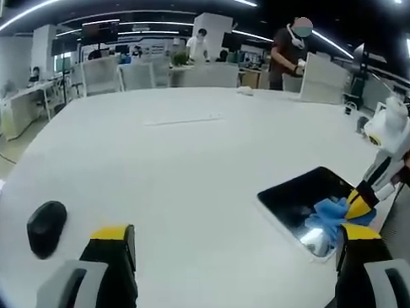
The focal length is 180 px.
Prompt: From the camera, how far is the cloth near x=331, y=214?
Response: 22.4 cm

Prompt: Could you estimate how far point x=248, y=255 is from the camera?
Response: 20.8 cm

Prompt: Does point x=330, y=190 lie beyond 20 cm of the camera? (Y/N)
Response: Y

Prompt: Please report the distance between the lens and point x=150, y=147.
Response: 45.1 cm

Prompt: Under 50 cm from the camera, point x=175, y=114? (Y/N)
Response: N

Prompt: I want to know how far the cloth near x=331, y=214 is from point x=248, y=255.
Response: 15.1 cm

